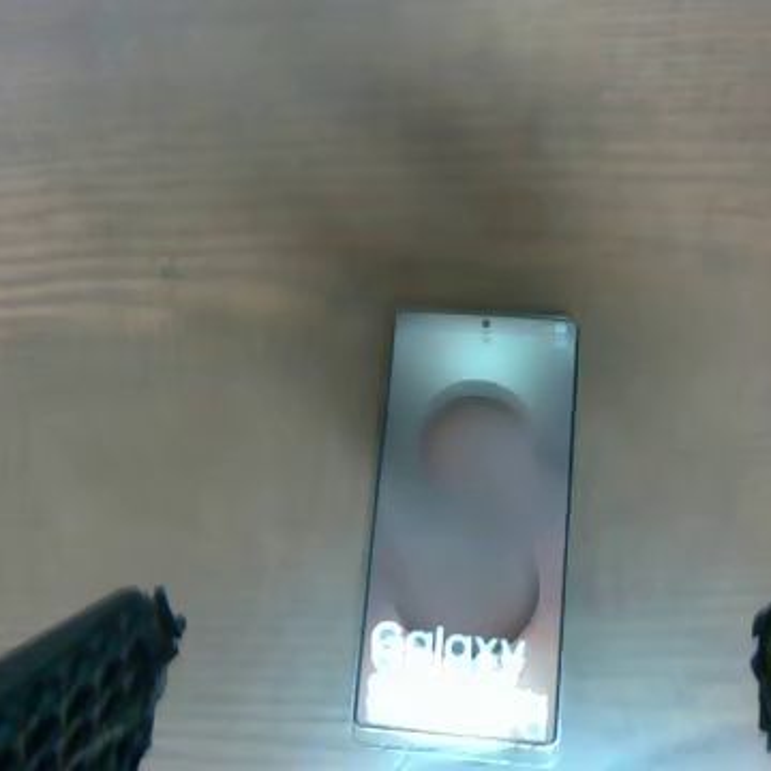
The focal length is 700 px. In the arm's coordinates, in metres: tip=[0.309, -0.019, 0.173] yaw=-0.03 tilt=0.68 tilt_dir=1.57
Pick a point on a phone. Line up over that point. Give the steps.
Phone: at (467, 515)
Where the gripper would land: (473, 575)
Error right in the picture ≈ -0.003 m
Error up in the picture ≈ 0.022 m
Picture right, in the arm's axes = (cos(yaw), sin(yaw)) = (cos(-0.03), sin(-0.03)) = (1.000, -0.030)
Picture up, in the arm's axes = (-sin(yaw), cos(yaw)) = (0.030, 1.000)
Move = error right × picture right + error up × picture up = -0.003 × (1.000, -0.030) + 0.022 × (0.030, 1.000) = (-0.002, 0.022) m
Goal = tip + move = (0.309, -0.019) + (-0.002, 0.022) = (0.307, 0.003) m
Length of the move = √((-0.002)² + 0.022²) = 0.022 m
Lined up before the move (within 0.02 m)? 0.022 ≥ 0.02, so no
